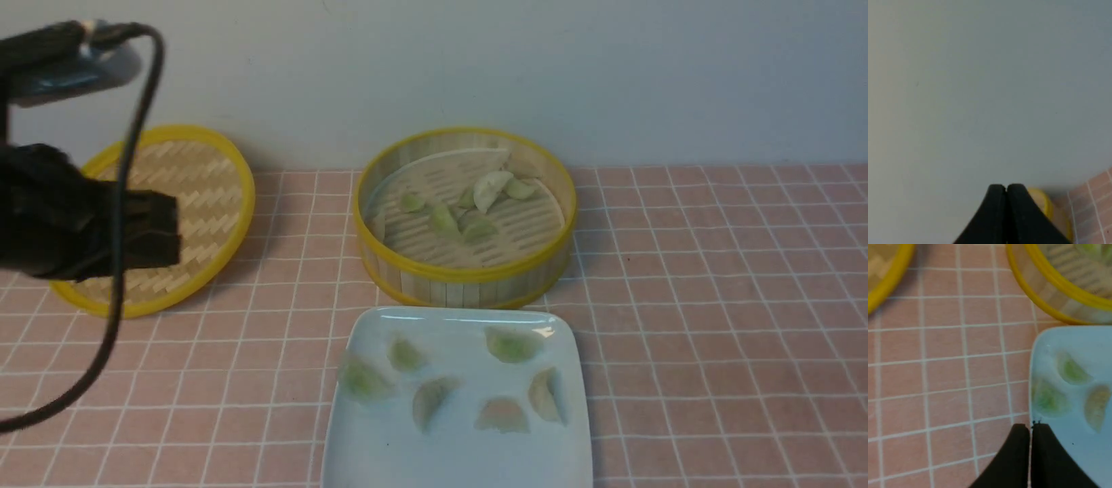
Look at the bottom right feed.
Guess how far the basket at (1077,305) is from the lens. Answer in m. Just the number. 0.362
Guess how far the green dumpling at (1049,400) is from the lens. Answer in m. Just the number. 0.351
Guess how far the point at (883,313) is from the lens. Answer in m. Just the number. 0.378
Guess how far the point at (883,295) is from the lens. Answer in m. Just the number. 0.346
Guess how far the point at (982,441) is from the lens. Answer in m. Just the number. 0.354
